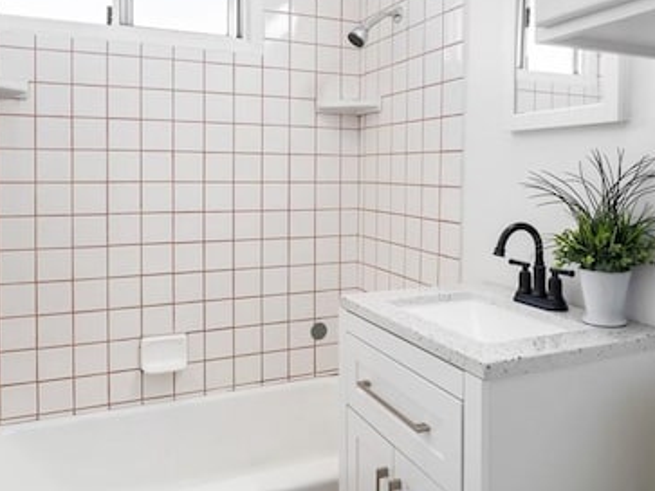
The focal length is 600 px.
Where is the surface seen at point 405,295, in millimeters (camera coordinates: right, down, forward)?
(204, 125, 1567)

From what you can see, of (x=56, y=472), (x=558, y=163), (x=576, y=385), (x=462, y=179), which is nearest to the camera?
(x=576, y=385)

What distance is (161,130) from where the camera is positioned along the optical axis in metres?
2.30

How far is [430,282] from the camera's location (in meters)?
2.02

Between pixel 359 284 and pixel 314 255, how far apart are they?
0.22m

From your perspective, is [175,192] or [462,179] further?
[175,192]

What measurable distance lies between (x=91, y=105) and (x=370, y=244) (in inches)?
45.5

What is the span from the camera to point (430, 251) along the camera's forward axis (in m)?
2.01

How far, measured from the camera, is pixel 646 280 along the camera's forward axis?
121cm

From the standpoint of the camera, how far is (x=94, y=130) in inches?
87.8

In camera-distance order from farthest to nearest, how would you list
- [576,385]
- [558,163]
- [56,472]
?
1. [56,472]
2. [558,163]
3. [576,385]

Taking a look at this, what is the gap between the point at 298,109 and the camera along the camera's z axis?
8.04 ft

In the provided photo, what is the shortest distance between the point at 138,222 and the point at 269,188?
50 centimetres

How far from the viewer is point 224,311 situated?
2.46 meters

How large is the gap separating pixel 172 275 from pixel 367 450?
47.2 inches

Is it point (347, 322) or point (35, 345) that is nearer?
point (347, 322)

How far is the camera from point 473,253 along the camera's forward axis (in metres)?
1.80

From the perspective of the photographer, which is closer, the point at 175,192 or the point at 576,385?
the point at 576,385

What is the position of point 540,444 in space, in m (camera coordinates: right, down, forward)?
(0.37, 0.35, 1.06)

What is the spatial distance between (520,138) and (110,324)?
161 cm

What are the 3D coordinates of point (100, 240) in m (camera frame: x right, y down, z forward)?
(-0.81, -0.03, 2.29)

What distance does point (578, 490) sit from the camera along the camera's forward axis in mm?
1096

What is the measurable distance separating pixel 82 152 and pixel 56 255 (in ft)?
1.22
